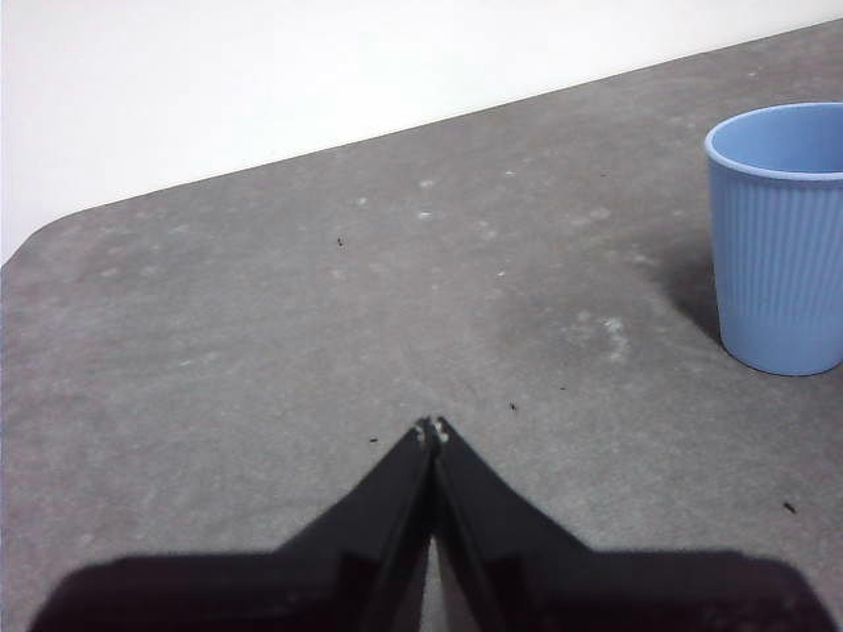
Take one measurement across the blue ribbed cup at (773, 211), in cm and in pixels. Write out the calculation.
Actual span ≈ 12.4 cm
Endpoints: (773, 107), (773, 371)
Span in pixels = 371 - 107 = 264 px
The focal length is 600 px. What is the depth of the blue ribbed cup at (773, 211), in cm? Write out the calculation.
Distance = focal length · actual span / span in pixels = 600 · 12.4 / 264 = 28.2 cm
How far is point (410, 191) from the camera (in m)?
0.568
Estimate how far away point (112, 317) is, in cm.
46.5
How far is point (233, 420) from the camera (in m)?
0.334
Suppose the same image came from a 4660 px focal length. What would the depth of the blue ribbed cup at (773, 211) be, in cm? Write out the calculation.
Distance = focal length · actual span / span in pixels = 4660 · 12.4 / 264 = 218.9 cm
